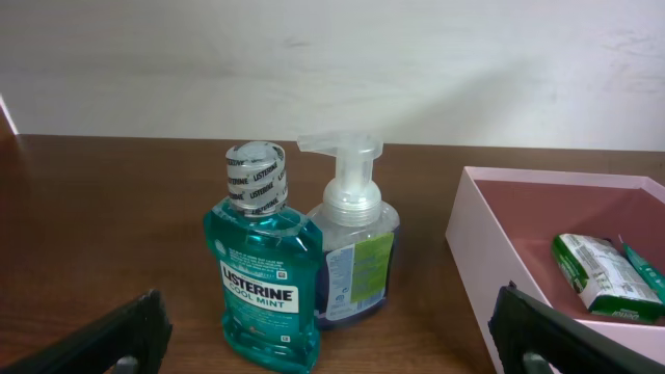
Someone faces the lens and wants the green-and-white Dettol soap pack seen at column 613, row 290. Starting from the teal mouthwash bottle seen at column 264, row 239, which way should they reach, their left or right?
left
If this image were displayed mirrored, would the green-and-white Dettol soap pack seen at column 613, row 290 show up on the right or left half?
left
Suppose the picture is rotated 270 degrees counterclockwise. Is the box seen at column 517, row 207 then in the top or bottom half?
bottom
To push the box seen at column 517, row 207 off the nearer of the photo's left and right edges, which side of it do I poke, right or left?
left
